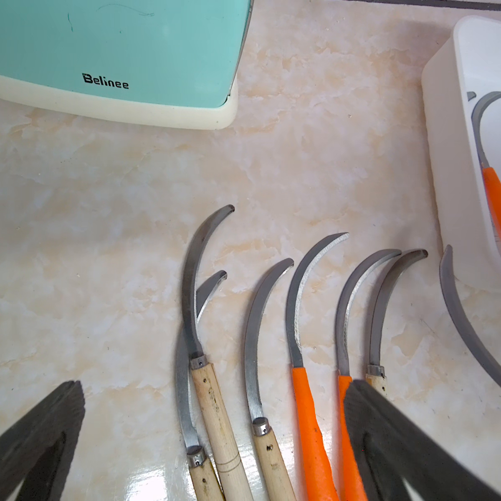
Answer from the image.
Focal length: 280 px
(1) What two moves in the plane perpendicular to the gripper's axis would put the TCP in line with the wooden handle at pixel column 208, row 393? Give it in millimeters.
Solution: Left: 1 mm; down: 149 mm.
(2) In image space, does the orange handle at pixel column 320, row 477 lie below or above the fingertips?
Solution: Below.
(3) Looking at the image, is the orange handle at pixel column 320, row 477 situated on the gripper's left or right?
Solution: Right.
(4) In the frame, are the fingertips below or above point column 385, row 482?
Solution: Above.
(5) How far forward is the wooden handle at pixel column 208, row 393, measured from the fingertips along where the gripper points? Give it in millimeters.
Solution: 109 mm.
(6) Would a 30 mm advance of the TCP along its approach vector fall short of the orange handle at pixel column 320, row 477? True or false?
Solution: True.
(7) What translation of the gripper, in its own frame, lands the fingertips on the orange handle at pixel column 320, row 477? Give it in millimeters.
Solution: Right: 103 mm; down: 217 mm; forward: 78 mm.
